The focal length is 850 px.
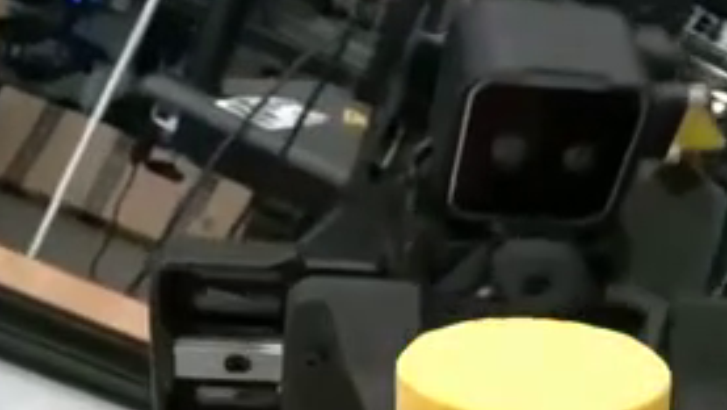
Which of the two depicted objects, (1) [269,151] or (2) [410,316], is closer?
(2) [410,316]

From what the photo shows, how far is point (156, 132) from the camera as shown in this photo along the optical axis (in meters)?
0.964

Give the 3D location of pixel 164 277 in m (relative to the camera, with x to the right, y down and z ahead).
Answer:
(-0.046, 0.017, 0.201)

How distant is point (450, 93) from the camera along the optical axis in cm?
20.5

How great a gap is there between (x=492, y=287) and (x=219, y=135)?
72.0 cm

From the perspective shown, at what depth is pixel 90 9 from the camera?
3.165 metres

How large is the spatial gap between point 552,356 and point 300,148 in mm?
809

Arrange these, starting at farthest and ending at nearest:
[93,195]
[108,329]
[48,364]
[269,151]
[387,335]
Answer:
[93,195]
[269,151]
[108,329]
[48,364]
[387,335]

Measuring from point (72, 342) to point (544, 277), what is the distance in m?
0.474

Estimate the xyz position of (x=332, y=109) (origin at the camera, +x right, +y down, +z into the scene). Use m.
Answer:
(-0.034, -0.107, 1.002)

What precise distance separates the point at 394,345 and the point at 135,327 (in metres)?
0.520

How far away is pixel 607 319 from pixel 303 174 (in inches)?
27.15

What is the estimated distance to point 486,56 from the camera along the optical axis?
195 millimetres

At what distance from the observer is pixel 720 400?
0.600 feet

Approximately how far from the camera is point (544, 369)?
0.094 metres

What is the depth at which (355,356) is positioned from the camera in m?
0.180

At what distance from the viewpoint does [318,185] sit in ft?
2.906

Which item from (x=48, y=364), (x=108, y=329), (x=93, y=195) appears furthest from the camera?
(x=93, y=195)

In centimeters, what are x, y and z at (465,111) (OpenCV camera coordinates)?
(2.4, -2.1, 19.7)

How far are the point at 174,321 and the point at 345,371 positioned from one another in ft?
0.168

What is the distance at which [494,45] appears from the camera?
0.198 m

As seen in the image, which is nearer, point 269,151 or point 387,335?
point 387,335

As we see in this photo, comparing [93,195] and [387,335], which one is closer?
[387,335]
